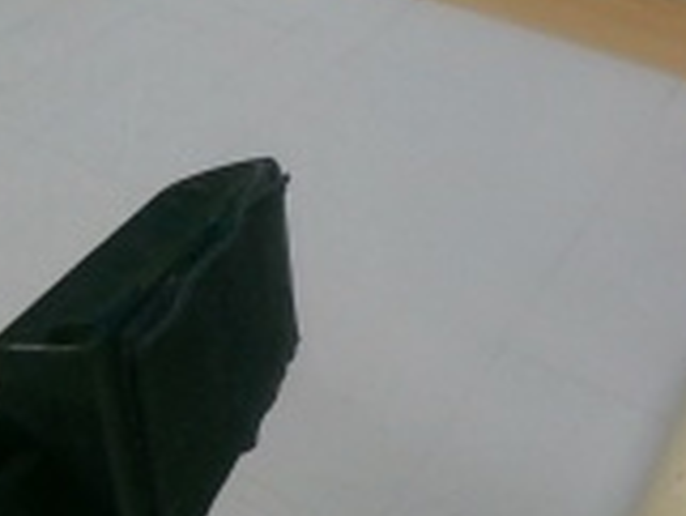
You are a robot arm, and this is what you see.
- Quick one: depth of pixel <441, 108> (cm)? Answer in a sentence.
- The estimated depth of pixel <441, 108> from the camera is 33.9 cm.
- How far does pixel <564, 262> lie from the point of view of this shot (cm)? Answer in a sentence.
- Pixel <564, 262> is at a depth of 28.1 cm.
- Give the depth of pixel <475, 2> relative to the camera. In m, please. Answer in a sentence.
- Looking through the camera, pixel <475, 2> is about 0.422 m away.
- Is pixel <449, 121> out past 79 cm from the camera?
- no
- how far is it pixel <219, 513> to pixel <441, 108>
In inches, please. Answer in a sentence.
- distance from pixel <219, 513> to pixel <441, 108> is roughly 6.6 in
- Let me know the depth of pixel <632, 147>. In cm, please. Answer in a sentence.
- The estimated depth of pixel <632, 147> from the camera is 31.6 cm.
